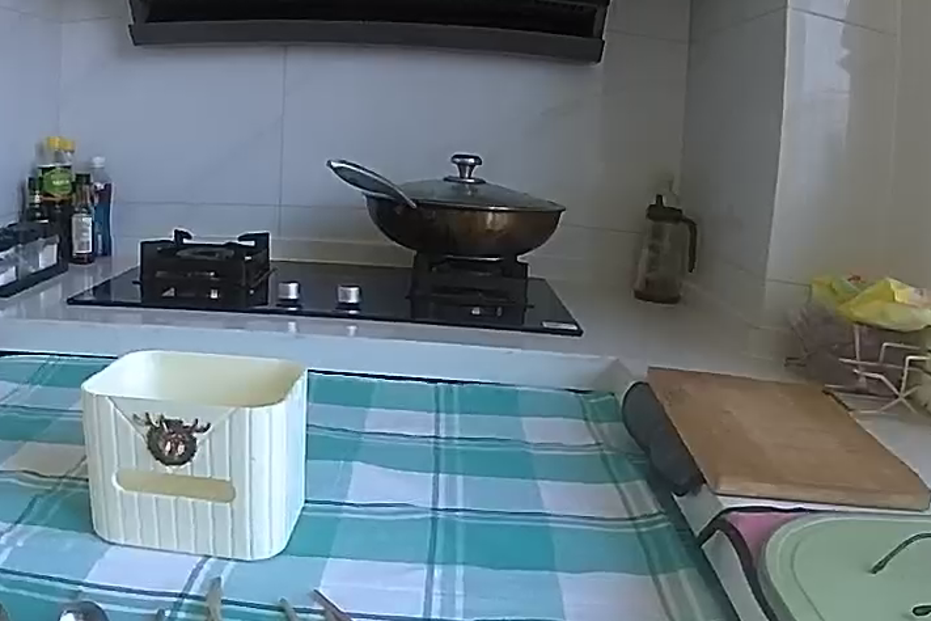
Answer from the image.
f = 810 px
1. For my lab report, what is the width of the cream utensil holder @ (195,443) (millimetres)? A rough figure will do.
170 mm
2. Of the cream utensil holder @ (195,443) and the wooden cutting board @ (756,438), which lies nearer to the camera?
the cream utensil holder
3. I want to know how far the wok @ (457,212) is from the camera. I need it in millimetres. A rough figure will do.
1134 mm
